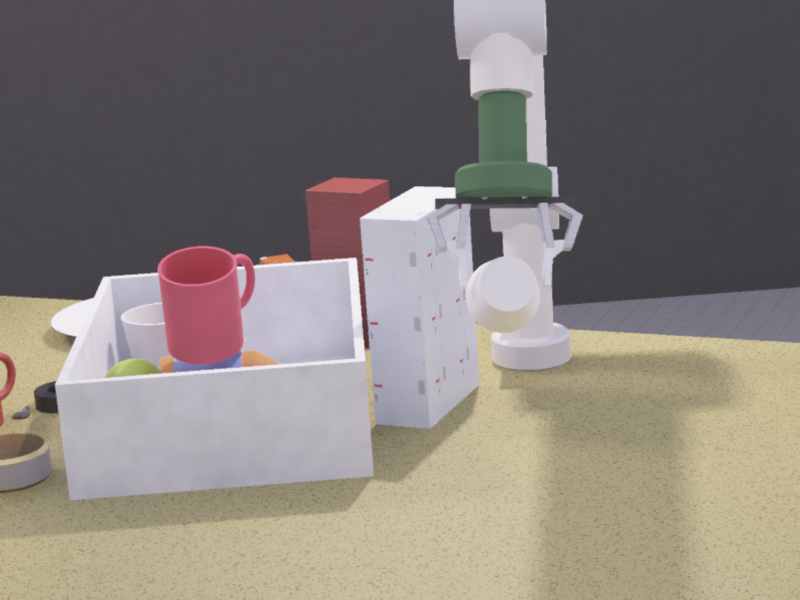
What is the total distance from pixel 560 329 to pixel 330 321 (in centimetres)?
27.5

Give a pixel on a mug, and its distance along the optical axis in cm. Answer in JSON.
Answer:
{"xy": [204, 306], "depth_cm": 181.2}

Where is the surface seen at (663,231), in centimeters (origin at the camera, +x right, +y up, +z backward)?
(70.8, 18.4, -469.5)

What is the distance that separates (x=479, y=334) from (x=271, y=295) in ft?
0.878

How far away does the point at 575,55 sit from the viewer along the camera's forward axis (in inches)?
179.39

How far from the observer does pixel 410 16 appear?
4.512m

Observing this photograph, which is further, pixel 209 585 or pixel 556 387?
pixel 556 387

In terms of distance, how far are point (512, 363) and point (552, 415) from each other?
0.515 feet

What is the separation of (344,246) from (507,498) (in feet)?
1.797

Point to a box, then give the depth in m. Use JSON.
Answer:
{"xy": [416, 312], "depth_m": 1.812}

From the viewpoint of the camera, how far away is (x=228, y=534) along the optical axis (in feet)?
5.292

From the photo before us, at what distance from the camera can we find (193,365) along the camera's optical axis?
6.234 ft

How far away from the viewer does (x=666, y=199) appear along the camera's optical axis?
4672 mm

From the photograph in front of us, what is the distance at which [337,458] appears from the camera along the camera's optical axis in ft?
5.648

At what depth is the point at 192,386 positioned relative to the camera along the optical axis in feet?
5.559

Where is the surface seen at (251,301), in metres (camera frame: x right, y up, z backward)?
(-0.177, -0.002, -2.079)

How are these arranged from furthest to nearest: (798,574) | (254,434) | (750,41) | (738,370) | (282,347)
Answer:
(750,41), (282,347), (738,370), (254,434), (798,574)

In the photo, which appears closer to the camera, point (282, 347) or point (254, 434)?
point (254, 434)

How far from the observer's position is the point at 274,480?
5.659 feet
